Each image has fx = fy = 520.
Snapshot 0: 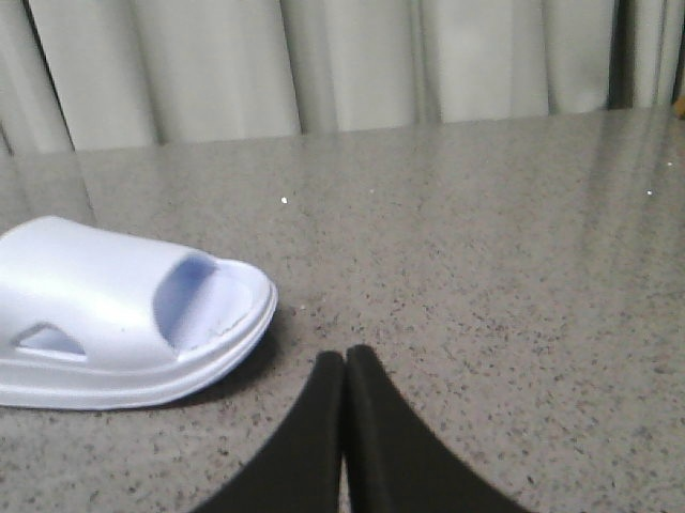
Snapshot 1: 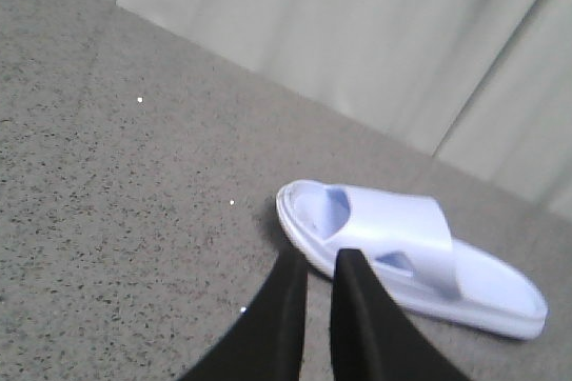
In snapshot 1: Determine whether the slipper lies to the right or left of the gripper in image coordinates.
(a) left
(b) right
(b)
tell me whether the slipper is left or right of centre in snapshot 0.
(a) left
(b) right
(a)
